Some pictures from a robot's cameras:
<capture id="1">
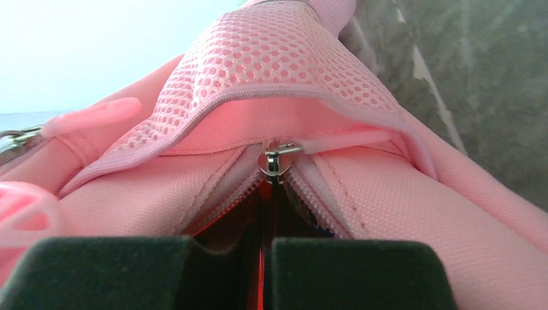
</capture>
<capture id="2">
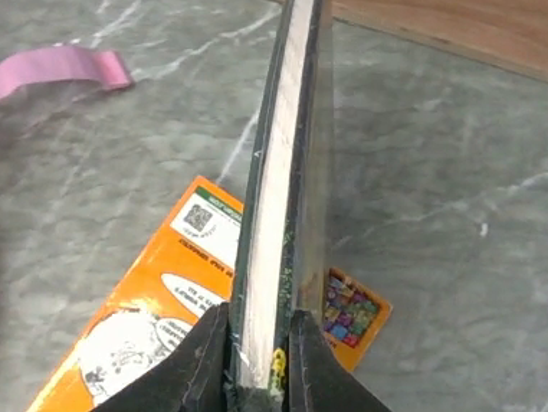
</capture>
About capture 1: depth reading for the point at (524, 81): 128 mm
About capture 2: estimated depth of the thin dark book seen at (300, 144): 159 mm
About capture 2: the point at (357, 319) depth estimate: 343 mm
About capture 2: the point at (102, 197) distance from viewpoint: 364 mm
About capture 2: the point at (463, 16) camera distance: 395 mm
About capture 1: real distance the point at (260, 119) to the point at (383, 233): 57 mm
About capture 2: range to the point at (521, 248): 377 mm
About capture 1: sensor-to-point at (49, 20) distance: 389 mm
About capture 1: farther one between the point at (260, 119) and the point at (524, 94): the point at (524, 94)
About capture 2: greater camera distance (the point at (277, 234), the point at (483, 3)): the point at (483, 3)
